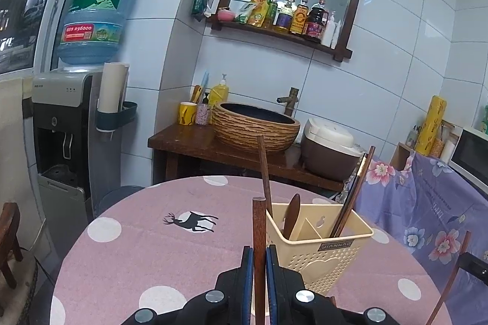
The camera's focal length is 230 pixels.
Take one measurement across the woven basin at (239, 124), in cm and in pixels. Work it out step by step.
True span ~ 34.5 cm
Edges: (211, 119), (295, 138)
Span in the image = sqrt((295 - 211)**2 + (138 - 119)**2) = 86 px
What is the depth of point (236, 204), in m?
0.546
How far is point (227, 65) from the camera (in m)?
1.066
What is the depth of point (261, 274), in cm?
11.4
